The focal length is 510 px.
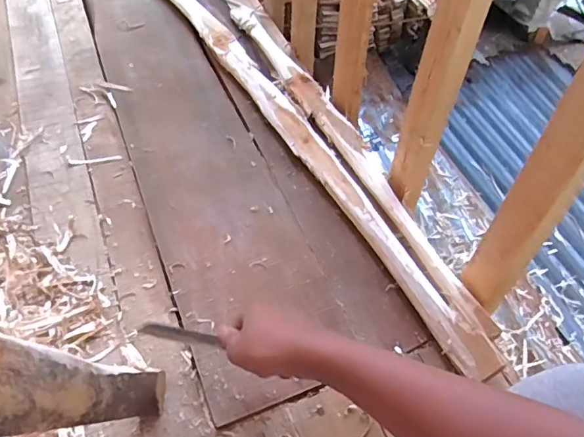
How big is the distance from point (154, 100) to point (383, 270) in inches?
19.20

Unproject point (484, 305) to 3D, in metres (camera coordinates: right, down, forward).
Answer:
(0.241, 0.110, 0.631)

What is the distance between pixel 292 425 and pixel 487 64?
144.3cm

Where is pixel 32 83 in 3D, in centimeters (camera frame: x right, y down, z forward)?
(-44.9, -23.5, 89.3)

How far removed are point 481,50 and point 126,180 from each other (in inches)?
52.02

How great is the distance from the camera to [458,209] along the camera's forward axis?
1.32 metres

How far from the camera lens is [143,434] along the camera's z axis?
0.55 meters

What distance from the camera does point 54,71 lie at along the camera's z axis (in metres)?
0.91

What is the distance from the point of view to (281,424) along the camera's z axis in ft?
1.84

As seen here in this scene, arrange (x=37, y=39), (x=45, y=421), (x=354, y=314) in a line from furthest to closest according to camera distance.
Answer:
(x=37, y=39) → (x=354, y=314) → (x=45, y=421)

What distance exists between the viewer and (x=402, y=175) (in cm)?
73.9

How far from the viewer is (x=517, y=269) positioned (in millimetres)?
578

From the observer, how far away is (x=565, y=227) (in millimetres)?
1401

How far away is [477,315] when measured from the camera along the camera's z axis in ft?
2.03

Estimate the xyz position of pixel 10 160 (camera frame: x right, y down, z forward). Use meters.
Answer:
(-0.417, -0.087, 0.770)

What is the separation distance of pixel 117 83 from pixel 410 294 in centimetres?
62.3

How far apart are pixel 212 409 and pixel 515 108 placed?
142.8 centimetres

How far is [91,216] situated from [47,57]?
1.300 feet

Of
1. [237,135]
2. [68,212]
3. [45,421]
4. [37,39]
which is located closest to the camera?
[45,421]

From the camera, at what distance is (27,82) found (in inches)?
35.13

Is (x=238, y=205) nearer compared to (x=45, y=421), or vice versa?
(x=45, y=421)

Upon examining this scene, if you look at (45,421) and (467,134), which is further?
(467,134)

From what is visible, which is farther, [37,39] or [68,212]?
[37,39]
